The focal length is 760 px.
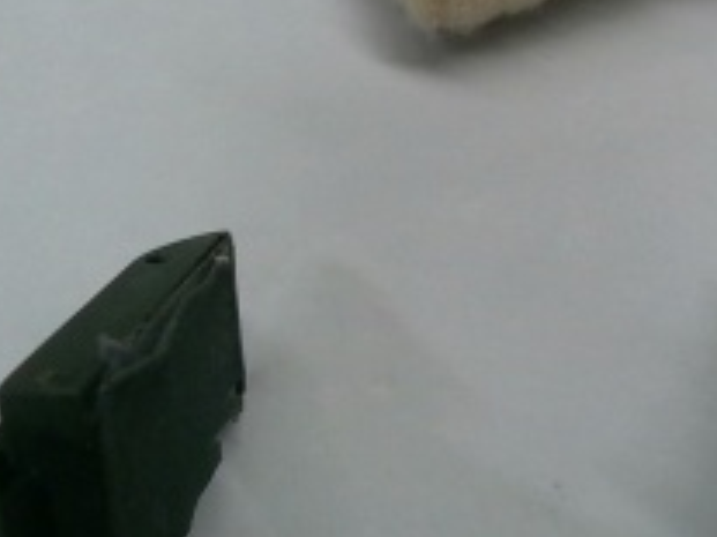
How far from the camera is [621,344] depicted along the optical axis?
10.5cm

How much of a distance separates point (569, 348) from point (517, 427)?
0.01 m

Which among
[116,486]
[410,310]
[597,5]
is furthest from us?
[597,5]

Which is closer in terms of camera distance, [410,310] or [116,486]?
[116,486]

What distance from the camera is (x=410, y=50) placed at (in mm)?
133

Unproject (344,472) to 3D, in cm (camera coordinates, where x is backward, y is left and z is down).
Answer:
(-10.3, 0.1, 2.7)

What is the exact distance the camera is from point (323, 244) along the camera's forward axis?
0.12m

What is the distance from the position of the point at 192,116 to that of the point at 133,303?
0.206ft

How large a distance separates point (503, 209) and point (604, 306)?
0.072 feet

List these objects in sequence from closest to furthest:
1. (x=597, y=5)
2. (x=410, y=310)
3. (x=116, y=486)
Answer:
(x=116, y=486), (x=410, y=310), (x=597, y=5)

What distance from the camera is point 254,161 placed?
12.7 centimetres

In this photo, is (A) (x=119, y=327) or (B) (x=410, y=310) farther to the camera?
(B) (x=410, y=310)

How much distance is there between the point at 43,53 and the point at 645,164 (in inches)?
4.27

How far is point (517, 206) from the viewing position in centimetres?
11.7

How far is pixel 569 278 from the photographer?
11.0cm

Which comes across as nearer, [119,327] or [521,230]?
[119,327]

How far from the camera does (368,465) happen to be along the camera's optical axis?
0.337 ft

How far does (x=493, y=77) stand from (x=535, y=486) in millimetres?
69

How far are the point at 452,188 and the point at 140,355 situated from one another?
2.49 inches

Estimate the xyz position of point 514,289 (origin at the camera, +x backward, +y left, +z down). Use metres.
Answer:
(-0.111, -0.023, 0.003)

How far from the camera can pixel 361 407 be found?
10.6 cm

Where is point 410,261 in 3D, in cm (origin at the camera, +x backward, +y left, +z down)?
(-11.5, -0.8, -0.1)

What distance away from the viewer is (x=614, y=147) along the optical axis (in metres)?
0.12
